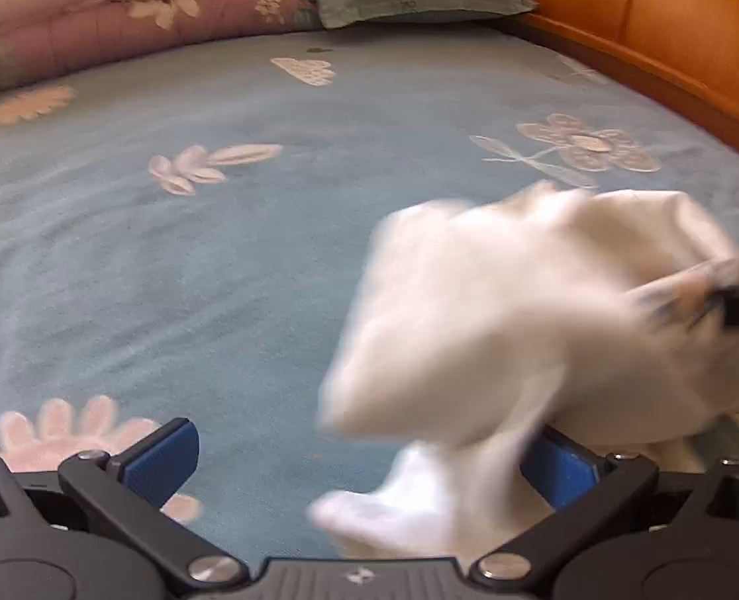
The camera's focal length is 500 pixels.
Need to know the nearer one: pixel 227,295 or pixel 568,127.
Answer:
pixel 227,295
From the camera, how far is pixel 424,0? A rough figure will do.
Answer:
approximately 73 cm
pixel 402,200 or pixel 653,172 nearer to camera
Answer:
pixel 402,200
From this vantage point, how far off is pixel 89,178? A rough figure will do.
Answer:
approximately 37 cm
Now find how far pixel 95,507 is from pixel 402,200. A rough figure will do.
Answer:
approximately 32 cm
